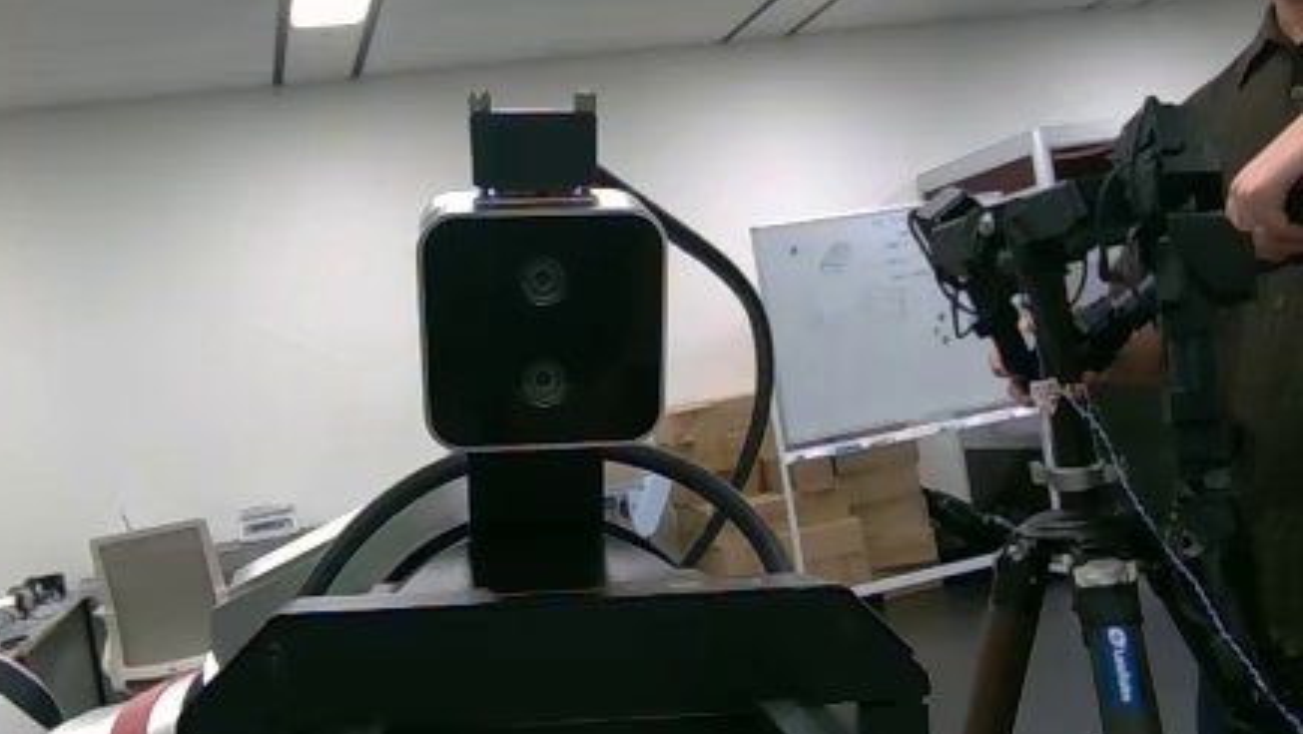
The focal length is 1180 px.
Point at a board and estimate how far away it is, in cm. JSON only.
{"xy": [855, 322], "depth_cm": 481.3}
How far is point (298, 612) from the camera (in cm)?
17.1
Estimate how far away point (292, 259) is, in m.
5.08
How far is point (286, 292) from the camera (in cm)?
505.2
